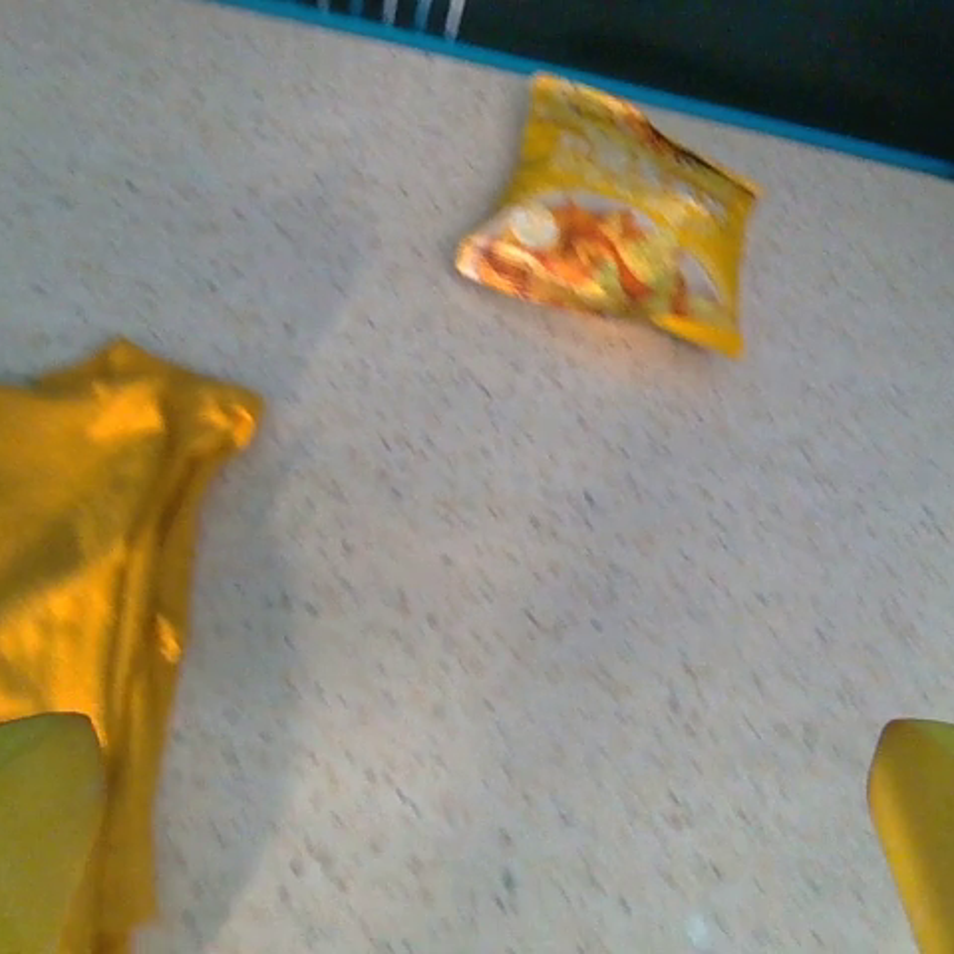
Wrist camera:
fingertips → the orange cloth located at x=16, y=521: 191 mm.
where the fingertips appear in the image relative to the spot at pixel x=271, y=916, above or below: Above.
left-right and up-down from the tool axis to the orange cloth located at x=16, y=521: Left: 138 mm; down: 42 mm.
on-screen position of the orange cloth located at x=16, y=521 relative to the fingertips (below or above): Above.
